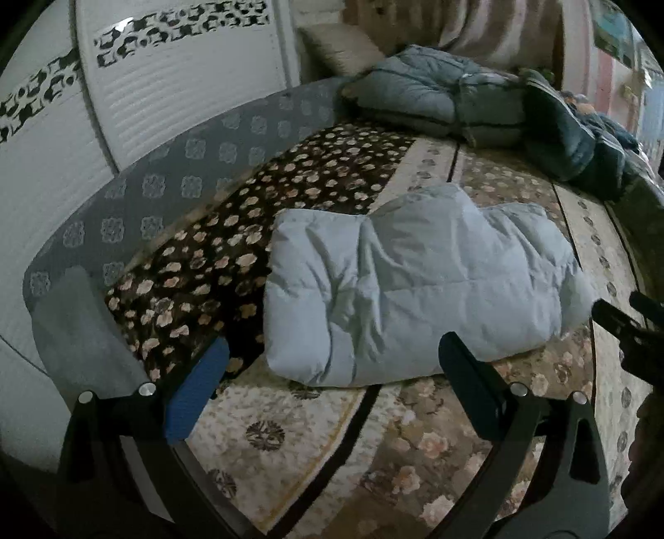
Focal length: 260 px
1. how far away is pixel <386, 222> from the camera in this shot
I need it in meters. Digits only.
0.322
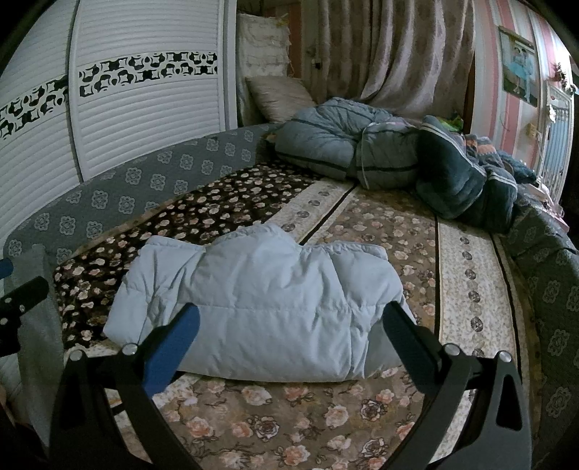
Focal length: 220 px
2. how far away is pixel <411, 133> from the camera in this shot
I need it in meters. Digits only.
0.867
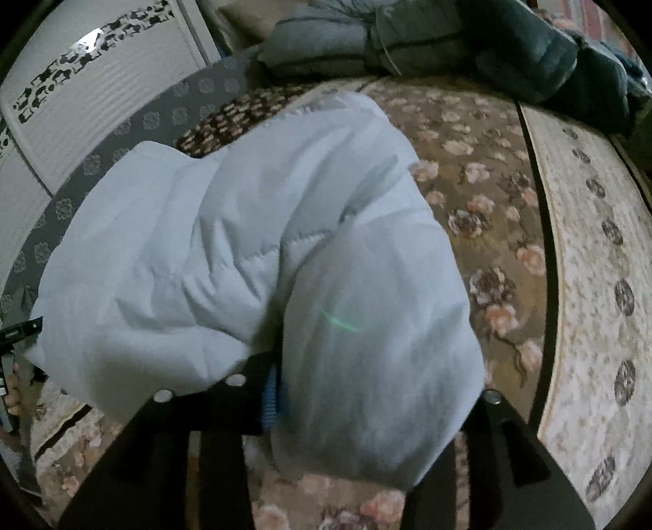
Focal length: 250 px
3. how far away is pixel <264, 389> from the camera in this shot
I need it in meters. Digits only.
0.071
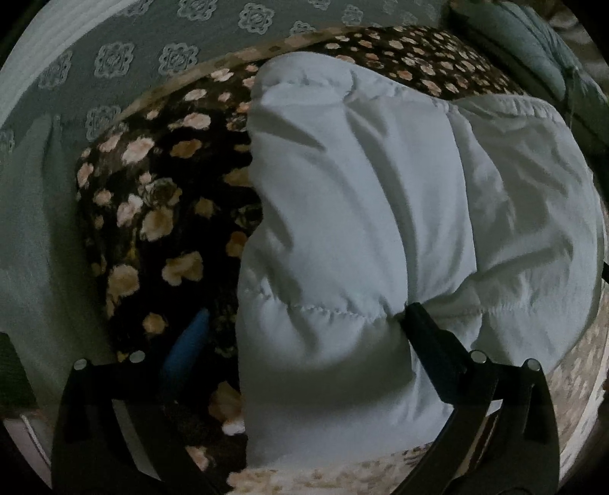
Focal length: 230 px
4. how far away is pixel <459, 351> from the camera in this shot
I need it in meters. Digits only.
0.067
